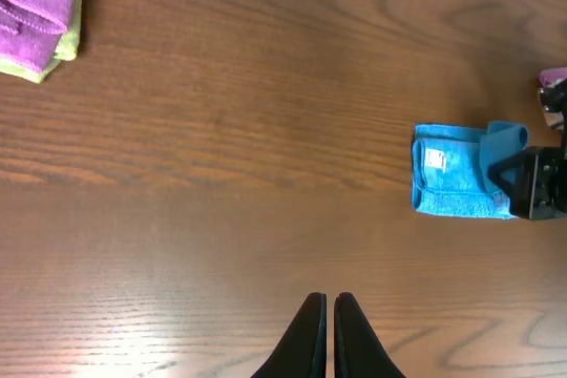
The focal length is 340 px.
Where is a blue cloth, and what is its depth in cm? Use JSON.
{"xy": [455, 150], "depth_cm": 44.2}
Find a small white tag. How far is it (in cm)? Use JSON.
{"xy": [436, 159], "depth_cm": 43.7}
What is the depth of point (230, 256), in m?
0.369
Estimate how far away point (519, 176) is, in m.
0.319
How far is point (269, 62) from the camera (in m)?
0.397
